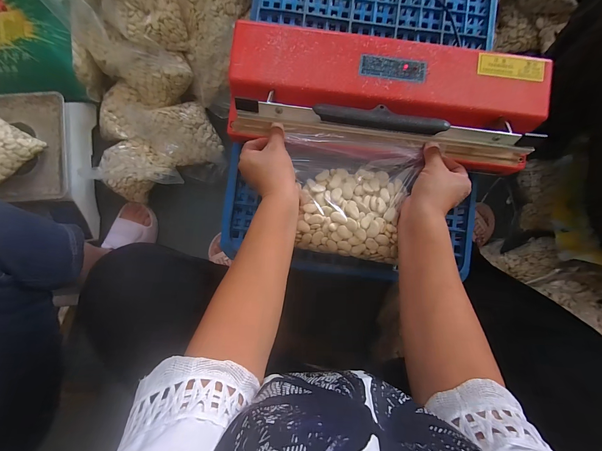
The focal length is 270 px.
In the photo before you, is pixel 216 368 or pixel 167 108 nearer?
pixel 216 368

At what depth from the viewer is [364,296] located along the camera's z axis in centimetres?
60.1

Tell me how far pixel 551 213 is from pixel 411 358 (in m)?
0.65

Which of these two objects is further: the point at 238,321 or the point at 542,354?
the point at 542,354

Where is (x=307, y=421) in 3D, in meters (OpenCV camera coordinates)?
(0.005, 0.148, 0.208)

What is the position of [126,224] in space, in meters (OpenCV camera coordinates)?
(-0.442, -0.003, 0.692)

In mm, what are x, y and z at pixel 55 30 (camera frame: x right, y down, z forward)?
(-550, -437, 614)

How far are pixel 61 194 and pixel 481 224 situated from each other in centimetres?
100.0

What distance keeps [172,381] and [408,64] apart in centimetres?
45.4

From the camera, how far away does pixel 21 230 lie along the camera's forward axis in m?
0.38

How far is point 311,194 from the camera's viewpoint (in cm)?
37.6

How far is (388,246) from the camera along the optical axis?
0.38 meters

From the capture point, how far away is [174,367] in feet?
0.86

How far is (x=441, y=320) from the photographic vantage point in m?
0.31

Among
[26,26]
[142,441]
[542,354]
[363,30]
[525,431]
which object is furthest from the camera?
[26,26]

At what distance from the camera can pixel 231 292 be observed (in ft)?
1.02

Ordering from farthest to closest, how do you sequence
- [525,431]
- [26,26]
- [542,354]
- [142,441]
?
[26,26] > [542,354] > [525,431] > [142,441]

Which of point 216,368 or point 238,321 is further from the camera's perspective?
point 238,321

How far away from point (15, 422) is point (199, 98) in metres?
0.72

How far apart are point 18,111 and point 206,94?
1.390 ft

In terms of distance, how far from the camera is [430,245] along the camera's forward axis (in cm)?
32.6

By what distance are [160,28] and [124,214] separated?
44.8 cm

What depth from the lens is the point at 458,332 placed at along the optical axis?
29.4cm
